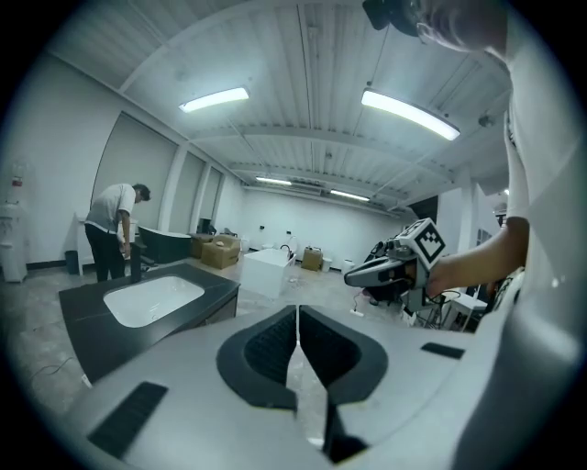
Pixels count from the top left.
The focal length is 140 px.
the surface at (325, 180) camera distance ... 3.70 meters
camera range to the surface at (380, 151) ... 1.90 meters
the surface at (262, 119) depth value ... 1.98 meters
Euclidean distance the surface at (380, 151) to the surface at (262, 119) ... 2.09 meters
the surface at (184, 256) range from camera ... 2.68 meters
distant one of the surface at (384, 165), the surface at (247, 172) ... the surface at (247, 172)
Distance (the surface at (285, 221), the surface at (325, 180)) ... 2.26 meters
